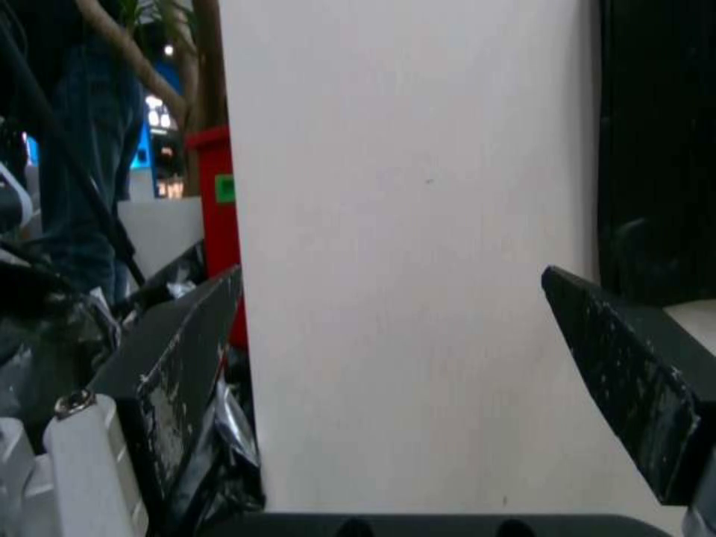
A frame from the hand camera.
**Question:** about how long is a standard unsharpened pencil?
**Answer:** it's about 19 cm, or seven and a half inches, long.

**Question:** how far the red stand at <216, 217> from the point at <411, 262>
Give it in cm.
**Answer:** 41.3

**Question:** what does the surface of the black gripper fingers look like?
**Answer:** scuffed, with worn, scratched patches

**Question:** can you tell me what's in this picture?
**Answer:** a robot gripper's two black fingers are open in front of a plain white surface, with black plastic, a red object, a plant and someone in jeans off to the left.

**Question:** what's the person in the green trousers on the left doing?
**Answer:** the trousers are blue jeans, not green

